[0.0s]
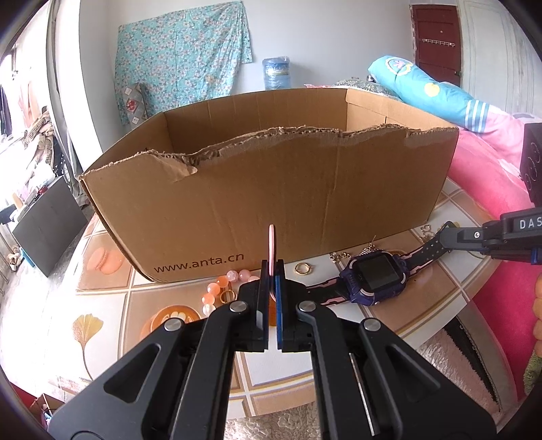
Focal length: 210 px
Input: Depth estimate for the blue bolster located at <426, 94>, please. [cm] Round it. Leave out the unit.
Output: 45
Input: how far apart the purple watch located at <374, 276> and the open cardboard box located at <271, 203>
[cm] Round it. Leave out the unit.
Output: 9
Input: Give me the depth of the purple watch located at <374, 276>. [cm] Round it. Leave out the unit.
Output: 14
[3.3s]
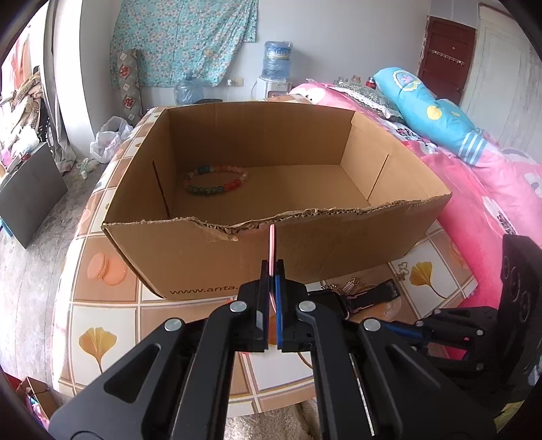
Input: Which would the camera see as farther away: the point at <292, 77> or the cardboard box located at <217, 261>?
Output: point at <292, 77>
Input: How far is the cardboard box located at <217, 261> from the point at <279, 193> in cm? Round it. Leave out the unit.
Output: 18
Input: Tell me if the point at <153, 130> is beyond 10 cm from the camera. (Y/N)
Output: Y.
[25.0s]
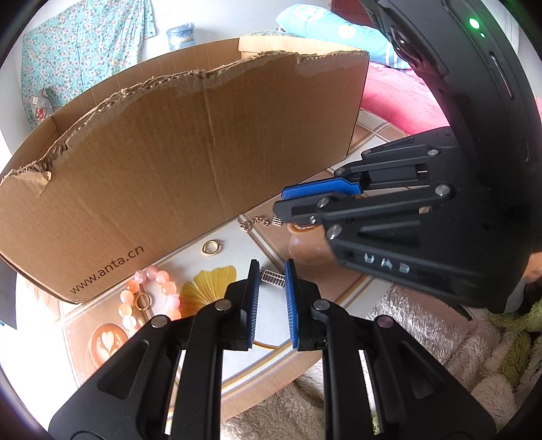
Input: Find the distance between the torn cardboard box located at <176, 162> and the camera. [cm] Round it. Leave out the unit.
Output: 10
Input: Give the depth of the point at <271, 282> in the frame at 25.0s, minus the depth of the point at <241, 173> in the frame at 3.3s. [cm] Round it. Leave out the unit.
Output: -19
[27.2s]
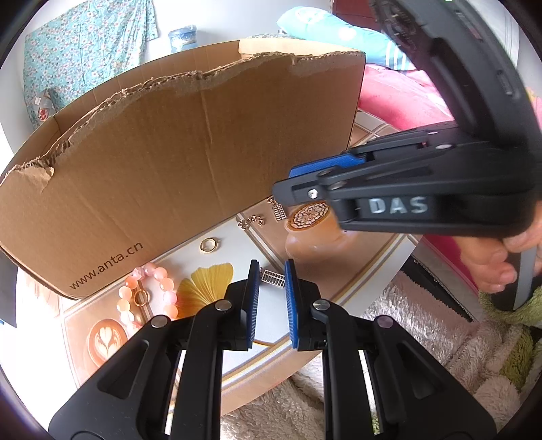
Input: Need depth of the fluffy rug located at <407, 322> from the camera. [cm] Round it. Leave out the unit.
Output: 12
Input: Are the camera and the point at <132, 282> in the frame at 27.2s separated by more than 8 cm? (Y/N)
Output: Y.
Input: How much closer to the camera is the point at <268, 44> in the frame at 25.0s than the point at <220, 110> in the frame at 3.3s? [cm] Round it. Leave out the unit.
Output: 7
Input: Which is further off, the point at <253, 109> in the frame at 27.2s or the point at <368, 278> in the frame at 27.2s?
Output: point at <368, 278> in the frame at 27.2s
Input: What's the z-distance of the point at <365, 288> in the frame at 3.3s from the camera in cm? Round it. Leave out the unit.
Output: 20
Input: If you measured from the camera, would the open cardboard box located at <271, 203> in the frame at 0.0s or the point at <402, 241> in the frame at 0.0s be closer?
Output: open cardboard box located at <271, 203> in the frame at 0.0s
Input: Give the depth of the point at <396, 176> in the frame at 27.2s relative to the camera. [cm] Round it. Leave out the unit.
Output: 6
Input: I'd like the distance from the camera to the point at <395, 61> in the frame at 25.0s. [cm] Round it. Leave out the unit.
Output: 41
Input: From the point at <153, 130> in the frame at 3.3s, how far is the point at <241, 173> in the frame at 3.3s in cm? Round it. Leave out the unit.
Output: 16
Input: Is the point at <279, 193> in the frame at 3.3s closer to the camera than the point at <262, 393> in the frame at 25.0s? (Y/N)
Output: N.
